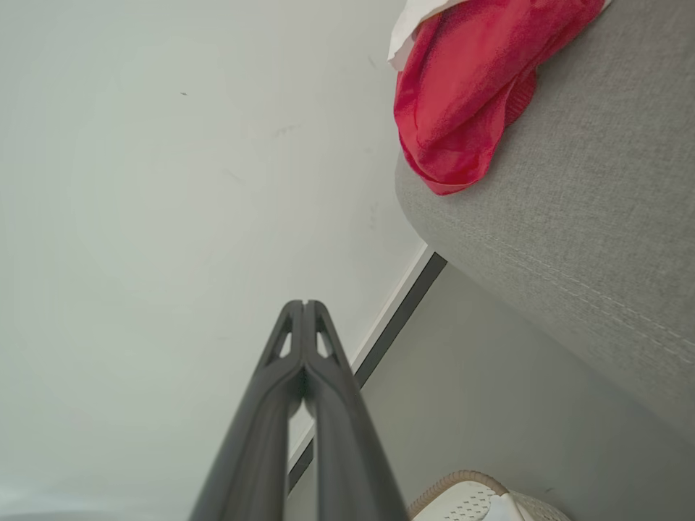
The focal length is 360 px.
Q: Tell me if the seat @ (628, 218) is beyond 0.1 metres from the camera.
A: Yes.
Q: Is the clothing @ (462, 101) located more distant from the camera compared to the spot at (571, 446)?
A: No.
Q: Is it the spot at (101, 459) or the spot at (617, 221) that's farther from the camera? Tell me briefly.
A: The spot at (101, 459), by depth.
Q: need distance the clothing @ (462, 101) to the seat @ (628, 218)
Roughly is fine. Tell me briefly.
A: Looks like 0.12 metres.
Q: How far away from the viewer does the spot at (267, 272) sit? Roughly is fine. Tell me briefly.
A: That's 0.69 metres.
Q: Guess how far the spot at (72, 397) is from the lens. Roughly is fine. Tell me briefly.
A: Somewhere near 0.67 metres.
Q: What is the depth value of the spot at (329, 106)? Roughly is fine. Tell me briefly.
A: Roughly 0.62 metres from the viewpoint.
